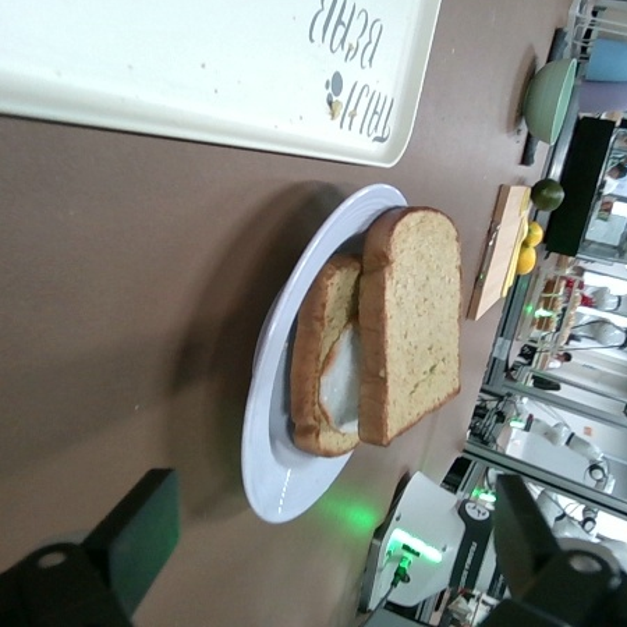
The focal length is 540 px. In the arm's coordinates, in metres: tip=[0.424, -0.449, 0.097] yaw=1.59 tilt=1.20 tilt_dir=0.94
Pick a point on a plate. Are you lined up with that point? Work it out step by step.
Plate: pixel (286, 480)
Spot straight below the gripper: (87, 391)
Error right in the picture ≈ 0.069 m
Error up in the picture ≈ -0.142 m
Picture right, in the arm's axes = (cos(yaw), sin(yaw)) = (cos(1.59), sin(1.59)) = (-0.019, 1.000)
Picture up, in the arm's axes = (-sin(yaw), cos(yaw)) = (-1.000, -0.019)
Move = error right × picture right + error up × picture up = 0.069 × (-0.019, 1.000) + (-0.142) × (-1.000, -0.019) = (0.141, 0.072) m
New position = tip + move = (0.424, -0.449) + (0.141, 0.072) = (0.565, -0.377) m
Length of the move = √(0.141² + 0.072²) = 0.158 m
Lined up (within 0.02 m)? 0.158 ≥ 0.02, so no
